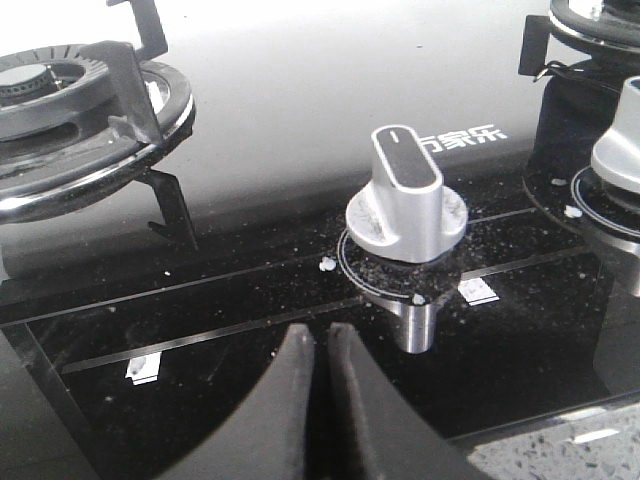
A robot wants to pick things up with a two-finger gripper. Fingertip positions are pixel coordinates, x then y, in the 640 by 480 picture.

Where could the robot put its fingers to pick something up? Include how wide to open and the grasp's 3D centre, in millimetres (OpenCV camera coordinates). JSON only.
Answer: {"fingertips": [[317, 229], [499, 225]], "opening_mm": 67, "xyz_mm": [32, 3, 185]}

